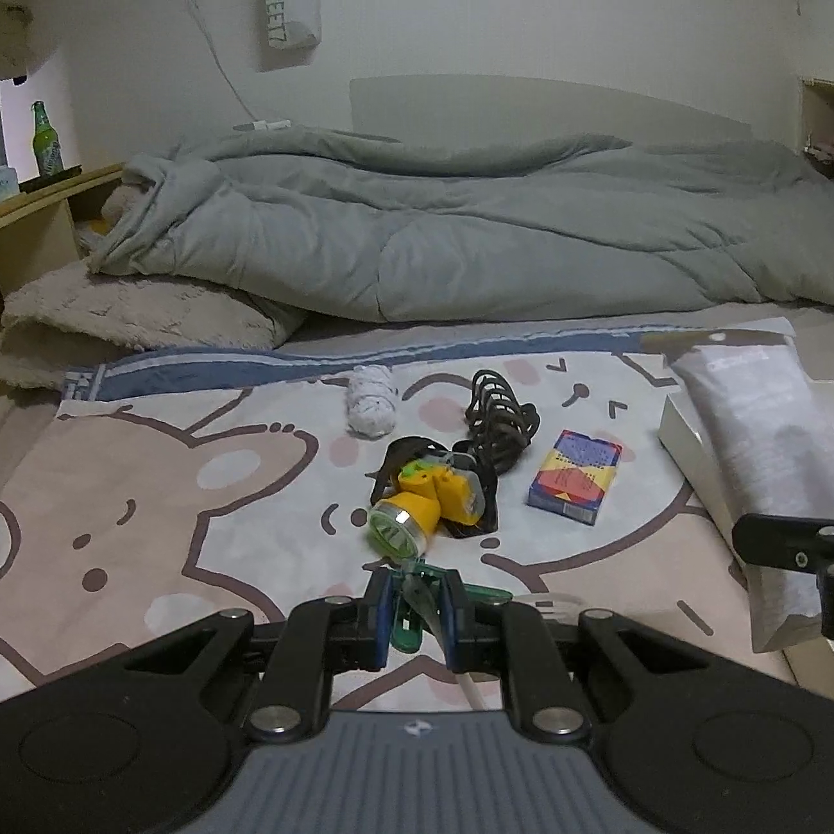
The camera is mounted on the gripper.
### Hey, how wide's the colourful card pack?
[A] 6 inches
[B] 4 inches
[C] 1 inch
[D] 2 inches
[D]

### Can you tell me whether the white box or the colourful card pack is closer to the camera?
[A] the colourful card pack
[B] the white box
[B]

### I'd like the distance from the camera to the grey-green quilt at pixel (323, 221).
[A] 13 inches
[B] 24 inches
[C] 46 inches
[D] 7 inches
[B]

